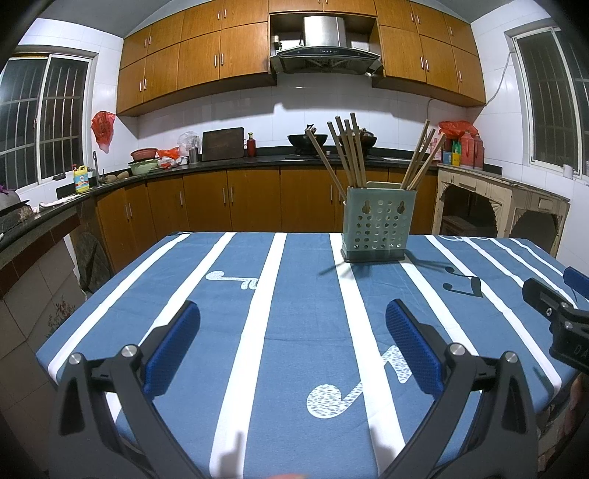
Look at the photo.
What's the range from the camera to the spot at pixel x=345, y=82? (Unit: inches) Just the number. 66.5
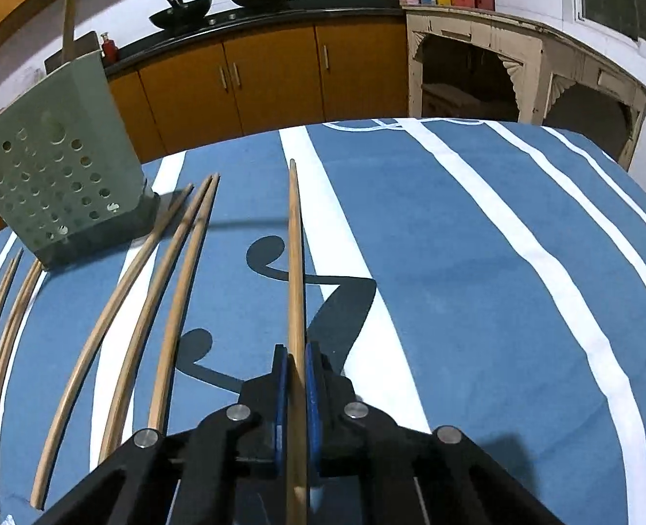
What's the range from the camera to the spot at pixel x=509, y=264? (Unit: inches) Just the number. 6.4
